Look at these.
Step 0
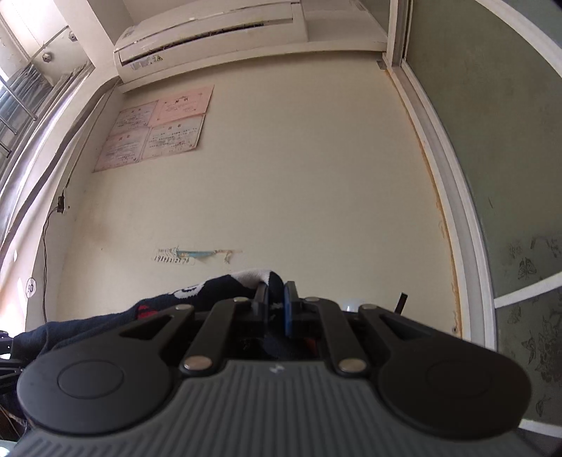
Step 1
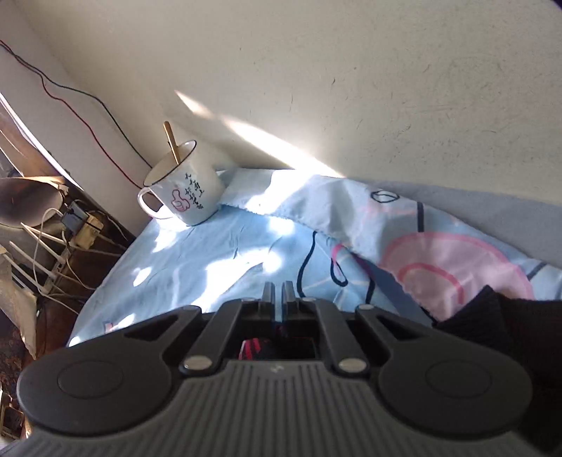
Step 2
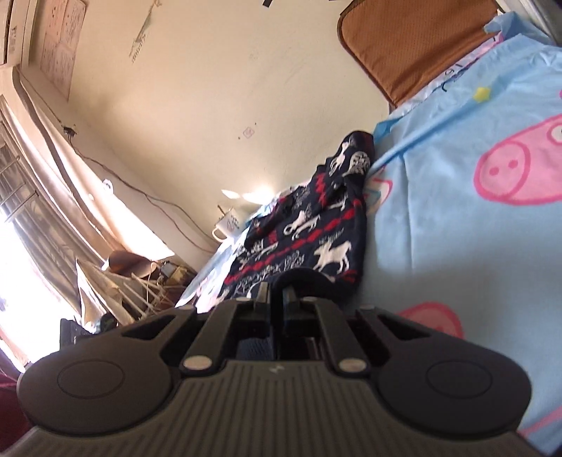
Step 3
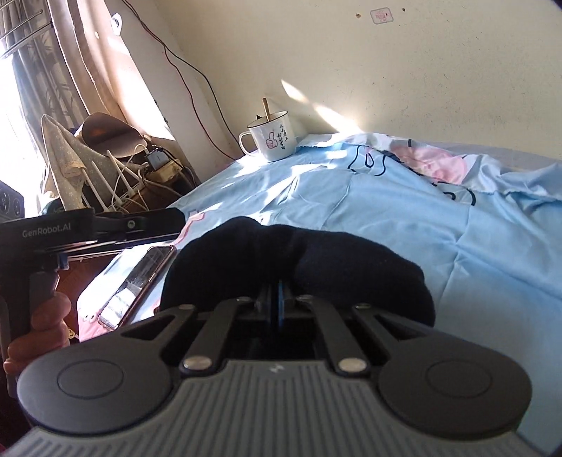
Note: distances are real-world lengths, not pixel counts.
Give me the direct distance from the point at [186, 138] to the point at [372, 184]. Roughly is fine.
53 cm
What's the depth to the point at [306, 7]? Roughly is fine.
27 cm
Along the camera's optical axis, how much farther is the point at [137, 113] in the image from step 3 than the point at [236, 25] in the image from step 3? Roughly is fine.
28 cm
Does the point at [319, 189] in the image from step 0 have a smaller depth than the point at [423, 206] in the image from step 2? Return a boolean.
False
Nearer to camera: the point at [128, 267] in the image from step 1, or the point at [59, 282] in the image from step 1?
The point at [128, 267] in the image from step 1
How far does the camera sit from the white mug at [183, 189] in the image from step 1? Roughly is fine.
28 cm
